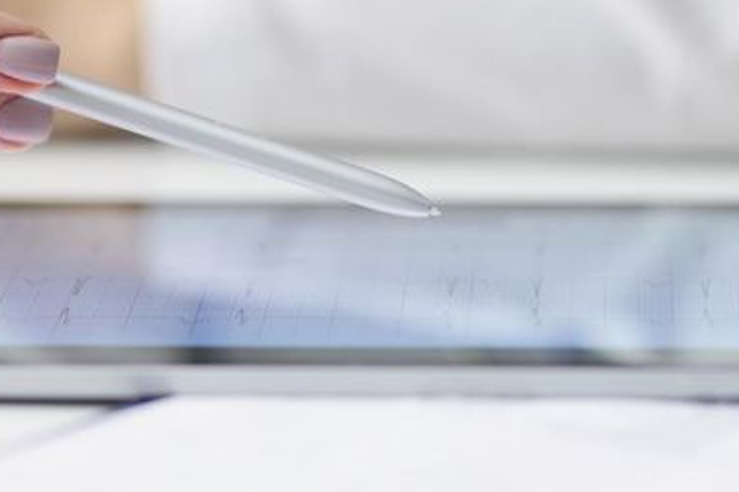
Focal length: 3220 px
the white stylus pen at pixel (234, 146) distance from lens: 60.1 centimetres
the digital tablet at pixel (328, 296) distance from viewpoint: 63.3 centimetres
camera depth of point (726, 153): 83.3 centimetres
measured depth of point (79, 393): 58.4 centimetres
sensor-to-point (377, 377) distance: 58.2 centimetres
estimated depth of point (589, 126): 82.5 centimetres
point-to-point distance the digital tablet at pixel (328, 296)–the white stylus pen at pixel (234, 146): 4.6 centimetres
